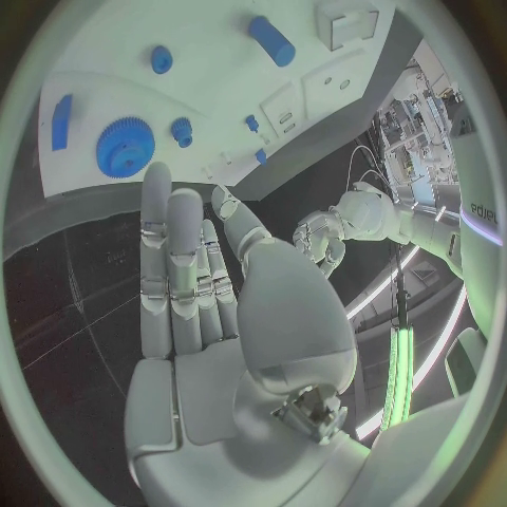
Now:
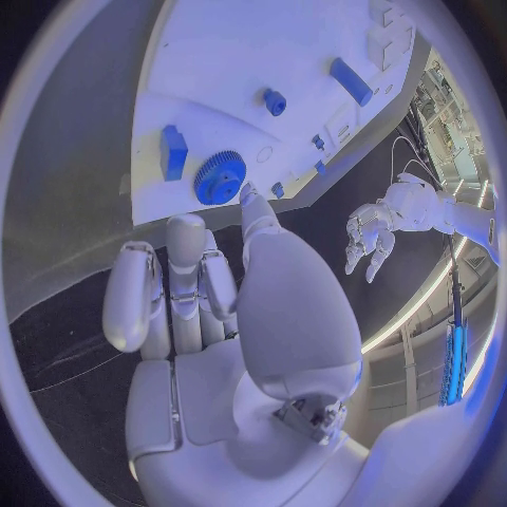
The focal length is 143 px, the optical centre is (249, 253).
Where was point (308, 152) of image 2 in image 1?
[242, 134]
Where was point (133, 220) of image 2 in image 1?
[44, 192]
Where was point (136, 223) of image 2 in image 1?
[46, 195]
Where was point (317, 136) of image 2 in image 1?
[251, 117]
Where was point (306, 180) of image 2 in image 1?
[247, 168]
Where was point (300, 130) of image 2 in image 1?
[225, 103]
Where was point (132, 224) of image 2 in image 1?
[44, 197]
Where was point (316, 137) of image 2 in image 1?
[250, 118]
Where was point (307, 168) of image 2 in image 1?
[242, 153]
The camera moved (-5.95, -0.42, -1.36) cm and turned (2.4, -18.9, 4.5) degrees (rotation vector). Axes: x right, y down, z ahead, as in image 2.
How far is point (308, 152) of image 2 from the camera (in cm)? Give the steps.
In image 1: (242, 134)
Lens distortion: too large to triangulate
Depth by eye ≈ 21.6 cm
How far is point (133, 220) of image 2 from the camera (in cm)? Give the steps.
In image 1: (44, 192)
Lens distortion: too large to triangulate
Depth by eye ≈ 11.7 cm
